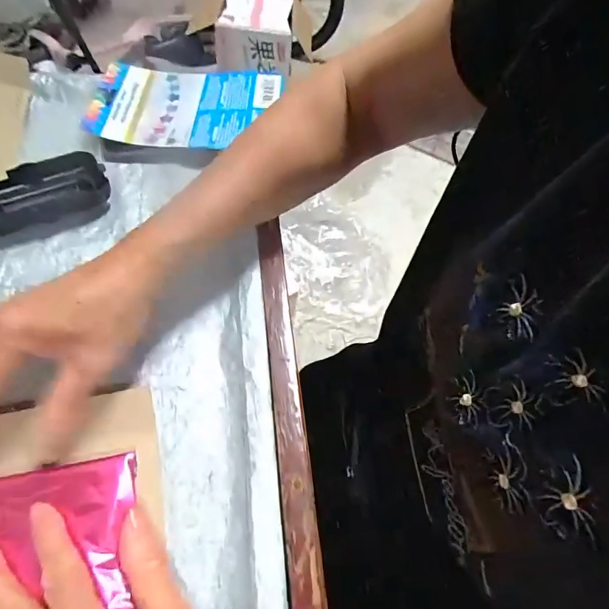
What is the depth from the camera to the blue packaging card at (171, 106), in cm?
44.0
